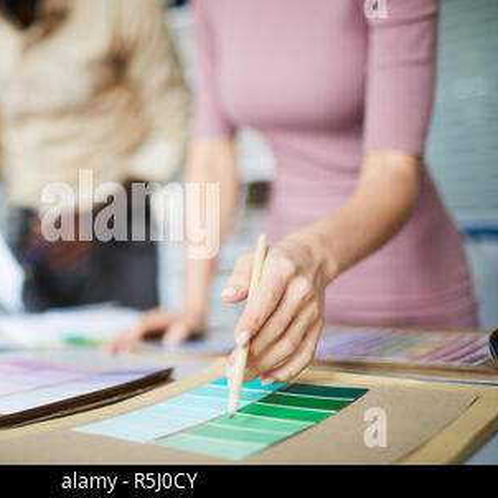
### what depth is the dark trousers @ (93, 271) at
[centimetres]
Looks like 160.6 cm.

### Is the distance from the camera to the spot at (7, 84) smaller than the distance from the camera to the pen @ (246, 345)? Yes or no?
no

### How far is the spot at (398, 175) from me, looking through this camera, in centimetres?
Its depth is about 93.7 cm.

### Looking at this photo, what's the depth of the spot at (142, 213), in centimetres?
I'd say 163.3 cm.

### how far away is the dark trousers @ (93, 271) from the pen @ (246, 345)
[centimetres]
Roughly 90.1 cm in a straight line.

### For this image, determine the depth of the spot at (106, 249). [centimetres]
Somewhere near 160.0 cm.

